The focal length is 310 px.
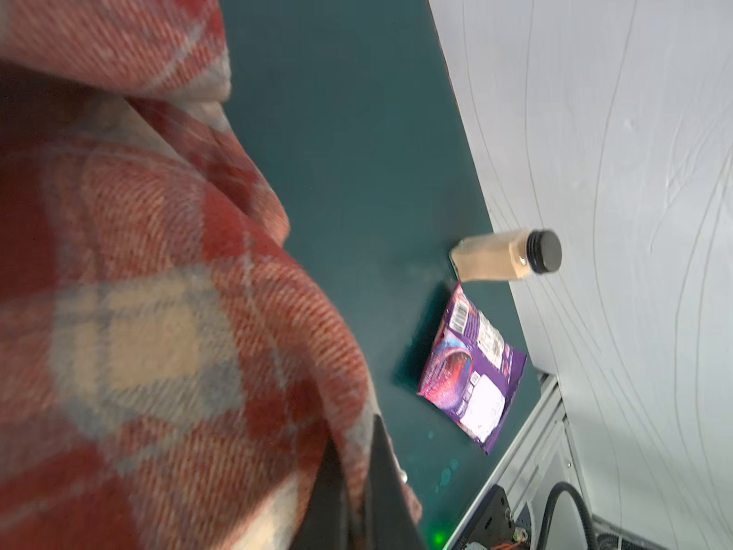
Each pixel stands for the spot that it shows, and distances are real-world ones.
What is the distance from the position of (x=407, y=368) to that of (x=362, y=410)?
0.257 metres

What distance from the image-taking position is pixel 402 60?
14.03 inches

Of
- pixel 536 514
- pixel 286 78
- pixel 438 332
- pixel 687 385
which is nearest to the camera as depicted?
pixel 286 78

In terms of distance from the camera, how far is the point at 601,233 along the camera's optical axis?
0.382 m

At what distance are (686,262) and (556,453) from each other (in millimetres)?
348

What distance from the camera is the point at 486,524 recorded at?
0.385 meters

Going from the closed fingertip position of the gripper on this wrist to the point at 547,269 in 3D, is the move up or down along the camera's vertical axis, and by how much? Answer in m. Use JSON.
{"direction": "up", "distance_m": 0.055}

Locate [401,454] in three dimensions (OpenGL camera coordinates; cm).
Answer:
(3.5, -16.9, -31.6)

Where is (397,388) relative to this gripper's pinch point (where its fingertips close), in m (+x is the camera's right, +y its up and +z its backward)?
(0.037, -0.059, -0.224)

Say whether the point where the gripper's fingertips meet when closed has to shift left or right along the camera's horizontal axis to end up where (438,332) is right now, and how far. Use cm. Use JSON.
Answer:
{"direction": "right", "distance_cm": 8.7}

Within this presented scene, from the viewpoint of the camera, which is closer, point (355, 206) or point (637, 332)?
point (355, 206)

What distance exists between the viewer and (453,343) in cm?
34.5

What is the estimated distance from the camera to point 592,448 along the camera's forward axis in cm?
56.5

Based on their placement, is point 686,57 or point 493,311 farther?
point 493,311

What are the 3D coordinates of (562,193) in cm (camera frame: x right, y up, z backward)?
(23.6, 9.2, -38.3)

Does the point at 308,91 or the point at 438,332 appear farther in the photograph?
the point at 438,332

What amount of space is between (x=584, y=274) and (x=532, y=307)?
0.317ft

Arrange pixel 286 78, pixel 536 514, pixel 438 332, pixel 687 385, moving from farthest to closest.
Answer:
pixel 536 514 → pixel 687 385 → pixel 438 332 → pixel 286 78

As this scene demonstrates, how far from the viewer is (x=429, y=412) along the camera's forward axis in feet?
1.134

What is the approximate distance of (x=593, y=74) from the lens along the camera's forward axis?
316mm

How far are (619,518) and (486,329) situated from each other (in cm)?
52.8

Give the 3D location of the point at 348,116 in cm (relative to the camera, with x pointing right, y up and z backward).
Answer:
(-1.9, 14.7, -30.3)

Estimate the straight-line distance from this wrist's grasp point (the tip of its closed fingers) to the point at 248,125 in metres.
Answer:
0.238

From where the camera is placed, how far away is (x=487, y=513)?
38.7cm

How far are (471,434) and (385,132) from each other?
0.338 metres

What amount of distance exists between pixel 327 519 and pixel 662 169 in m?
0.425

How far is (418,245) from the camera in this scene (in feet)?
1.148
